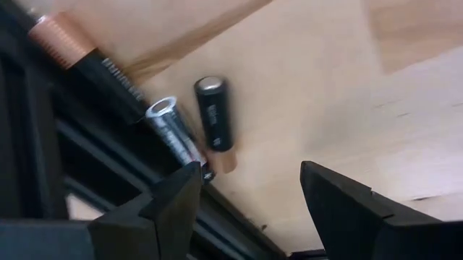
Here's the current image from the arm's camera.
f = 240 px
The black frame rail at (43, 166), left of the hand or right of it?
left
